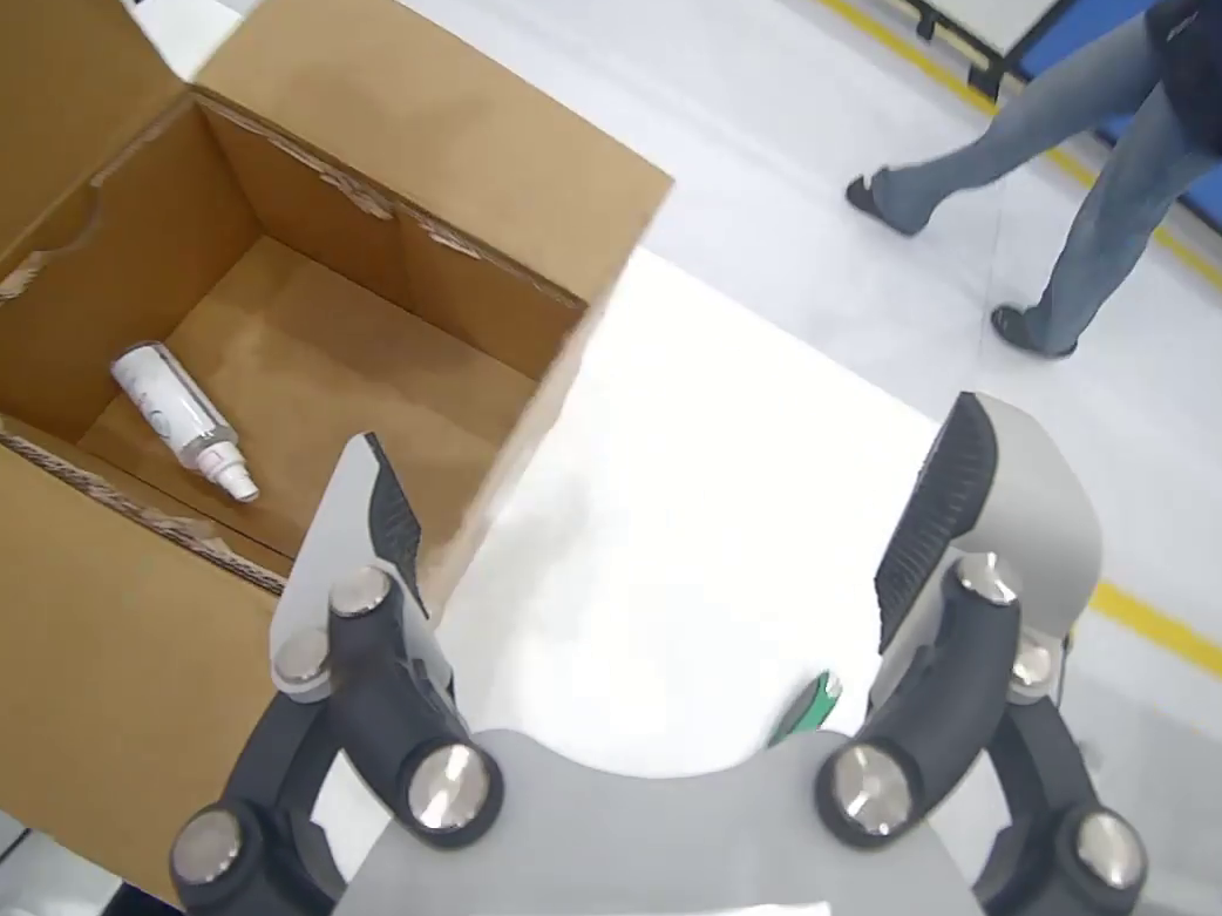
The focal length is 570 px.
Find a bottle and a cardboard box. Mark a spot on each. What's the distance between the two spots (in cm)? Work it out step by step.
Bottle: pixel (205, 443), depth ≈ 39.0 cm
Cardboard box: pixel (361, 229), depth ≈ 41.5 cm
Gap in the image plane ≈ 18.3 cm
Depth gap = 41.5 − 39.0 = 2.5 cm
Straight-line distance = √(gap in the image plane² + depth gap²) = √(18.3² + 2.5²) = 18.5 cm
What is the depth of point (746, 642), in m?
0.501
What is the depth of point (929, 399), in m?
1.492
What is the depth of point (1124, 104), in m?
1.121
